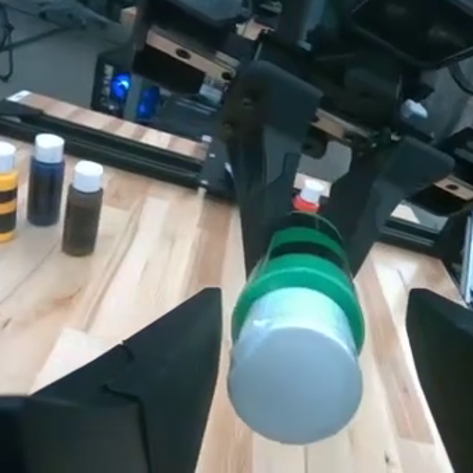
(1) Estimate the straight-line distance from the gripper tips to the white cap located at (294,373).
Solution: about 2.8 centimetres
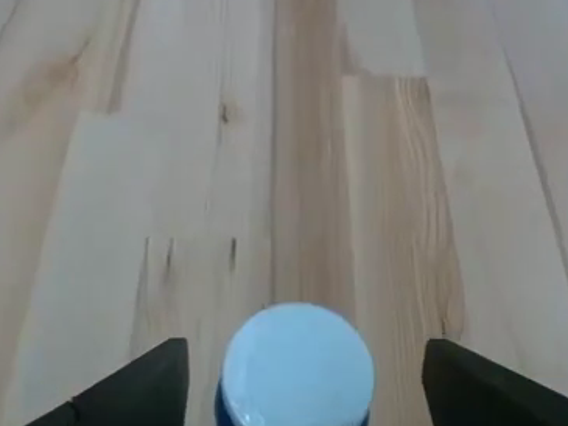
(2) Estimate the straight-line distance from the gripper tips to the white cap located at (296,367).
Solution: about 2.3 centimetres
